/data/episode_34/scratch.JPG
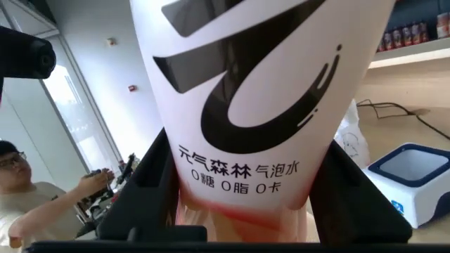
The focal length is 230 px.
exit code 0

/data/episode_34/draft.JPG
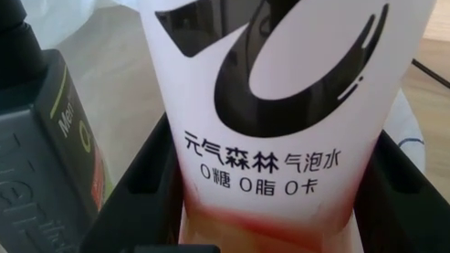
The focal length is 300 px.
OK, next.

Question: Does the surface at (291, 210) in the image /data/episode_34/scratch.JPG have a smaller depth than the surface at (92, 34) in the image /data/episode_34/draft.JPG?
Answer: Yes.

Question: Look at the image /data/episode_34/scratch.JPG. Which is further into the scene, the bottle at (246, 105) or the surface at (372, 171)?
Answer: The surface at (372, 171).

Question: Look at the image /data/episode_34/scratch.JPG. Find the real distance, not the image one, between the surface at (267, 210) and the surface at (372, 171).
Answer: Approximately 368 mm.

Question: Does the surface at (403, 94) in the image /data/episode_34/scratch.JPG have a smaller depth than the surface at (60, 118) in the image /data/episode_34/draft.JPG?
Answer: No.

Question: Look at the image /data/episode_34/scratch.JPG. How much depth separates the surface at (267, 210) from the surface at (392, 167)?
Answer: Approximately 279 mm.

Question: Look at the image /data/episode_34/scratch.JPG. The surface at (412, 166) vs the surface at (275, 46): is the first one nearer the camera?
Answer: No.

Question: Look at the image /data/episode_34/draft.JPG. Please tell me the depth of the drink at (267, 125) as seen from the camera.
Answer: Approximately 62 mm.

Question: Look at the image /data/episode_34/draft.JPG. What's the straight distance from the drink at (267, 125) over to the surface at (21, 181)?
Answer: Approximately 99 mm.

